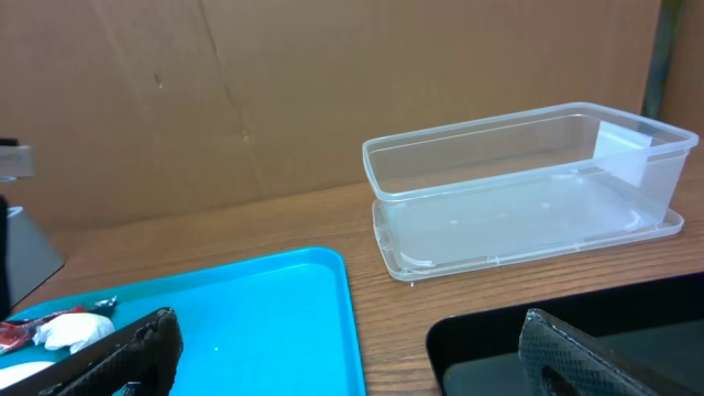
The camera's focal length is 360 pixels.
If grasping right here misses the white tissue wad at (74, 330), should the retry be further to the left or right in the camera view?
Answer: left
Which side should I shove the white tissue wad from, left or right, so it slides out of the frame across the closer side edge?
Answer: right
